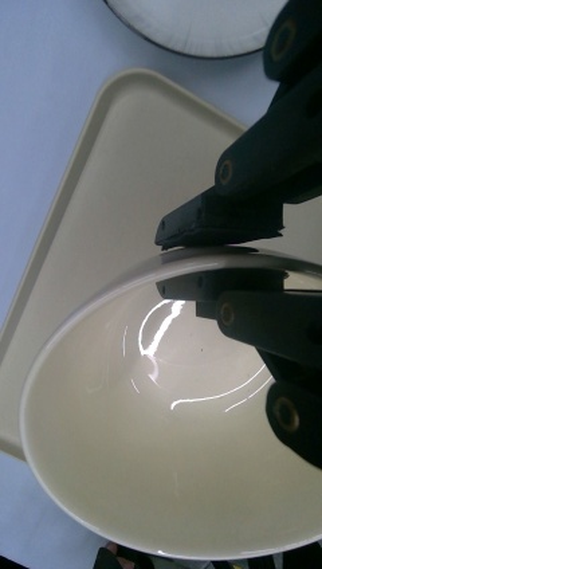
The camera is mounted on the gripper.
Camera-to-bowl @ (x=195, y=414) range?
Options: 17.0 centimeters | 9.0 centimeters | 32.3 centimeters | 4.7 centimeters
17.0 centimeters
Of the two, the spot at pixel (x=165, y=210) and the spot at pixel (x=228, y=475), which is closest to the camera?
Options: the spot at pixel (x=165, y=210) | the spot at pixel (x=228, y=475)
the spot at pixel (x=228, y=475)
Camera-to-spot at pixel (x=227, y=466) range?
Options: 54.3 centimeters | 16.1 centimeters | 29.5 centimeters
16.1 centimeters
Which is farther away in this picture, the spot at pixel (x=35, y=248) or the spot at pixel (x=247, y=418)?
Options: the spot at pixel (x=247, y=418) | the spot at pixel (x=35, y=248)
the spot at pixel (x=35, y=248)
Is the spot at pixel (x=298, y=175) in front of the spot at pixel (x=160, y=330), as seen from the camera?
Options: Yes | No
Yes
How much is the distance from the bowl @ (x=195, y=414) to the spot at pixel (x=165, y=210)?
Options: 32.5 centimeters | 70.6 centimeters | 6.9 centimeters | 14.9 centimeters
14.9 centimeters
